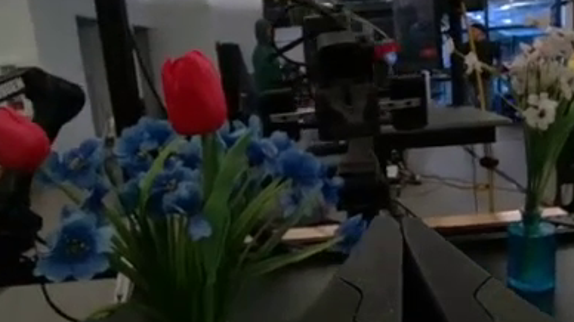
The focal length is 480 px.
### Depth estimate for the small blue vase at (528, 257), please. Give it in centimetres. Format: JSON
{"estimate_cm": 60.6}

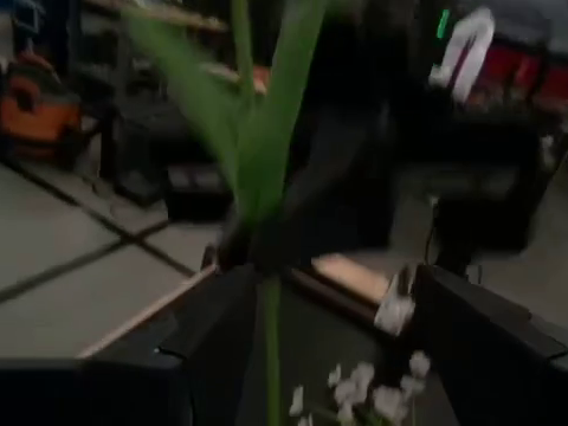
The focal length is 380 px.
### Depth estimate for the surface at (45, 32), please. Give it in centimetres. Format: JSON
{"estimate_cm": 332.9}

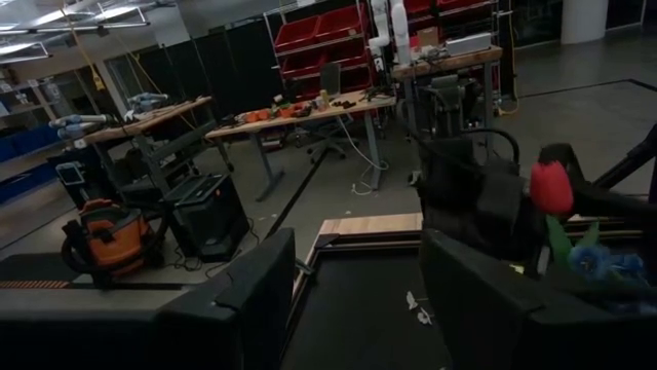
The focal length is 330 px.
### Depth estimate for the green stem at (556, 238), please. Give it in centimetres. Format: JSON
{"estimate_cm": 32.7}

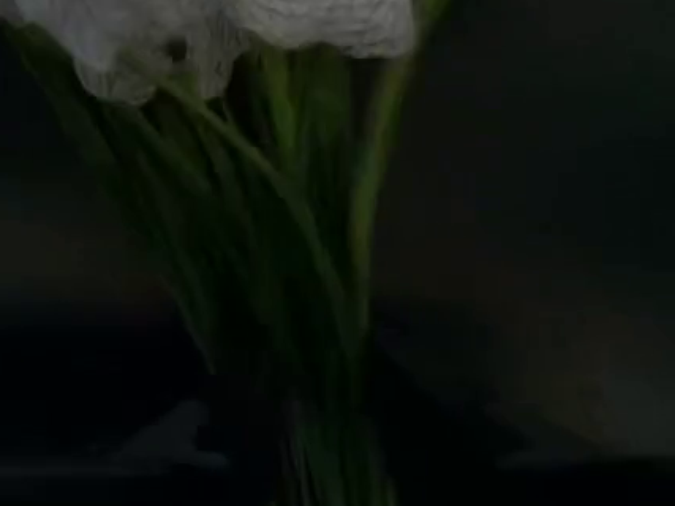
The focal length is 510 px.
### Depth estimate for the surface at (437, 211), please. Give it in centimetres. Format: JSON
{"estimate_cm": 12.4}

